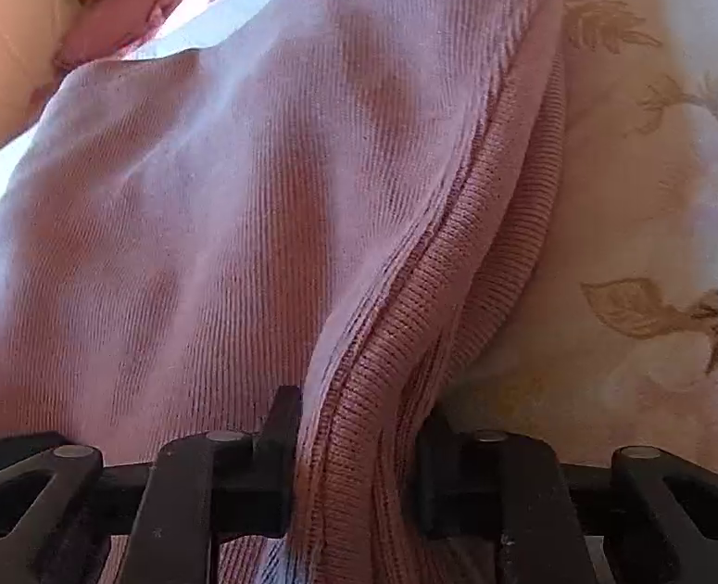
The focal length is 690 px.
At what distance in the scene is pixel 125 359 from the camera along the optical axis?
176mm

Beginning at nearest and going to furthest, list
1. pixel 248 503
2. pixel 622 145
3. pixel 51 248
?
pixel 248 503, pixel 622 145, pixel 51 248

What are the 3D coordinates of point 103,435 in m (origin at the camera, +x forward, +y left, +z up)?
(0.168, 0.066, -0.038)

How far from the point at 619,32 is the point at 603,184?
0.178 ft

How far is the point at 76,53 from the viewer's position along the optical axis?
1.555 meters

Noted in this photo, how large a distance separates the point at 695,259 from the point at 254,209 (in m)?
0.104

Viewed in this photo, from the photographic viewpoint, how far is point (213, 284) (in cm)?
16.6

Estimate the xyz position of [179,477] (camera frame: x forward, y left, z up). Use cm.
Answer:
(8.9, 2.4, -2.5)

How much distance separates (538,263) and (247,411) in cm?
7.6

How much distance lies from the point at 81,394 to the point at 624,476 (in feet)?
0.476

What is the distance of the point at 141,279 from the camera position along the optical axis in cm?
18.6

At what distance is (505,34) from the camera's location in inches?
5.69

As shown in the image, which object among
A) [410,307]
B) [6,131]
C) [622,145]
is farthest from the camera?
[6,131]

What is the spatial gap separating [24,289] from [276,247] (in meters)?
0.095

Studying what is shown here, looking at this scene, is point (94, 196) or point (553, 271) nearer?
point (553, 271)

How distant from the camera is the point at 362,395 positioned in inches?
4.48

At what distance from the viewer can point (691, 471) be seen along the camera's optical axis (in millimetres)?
84

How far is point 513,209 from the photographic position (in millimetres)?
143

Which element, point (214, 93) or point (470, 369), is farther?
point (214, 93)

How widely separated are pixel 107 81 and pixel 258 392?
15.6 cm

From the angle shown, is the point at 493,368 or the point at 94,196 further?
the point at 94,196

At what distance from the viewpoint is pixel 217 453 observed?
0.324 feet

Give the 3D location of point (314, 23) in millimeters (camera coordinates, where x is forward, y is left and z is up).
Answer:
(182, 12, 74)
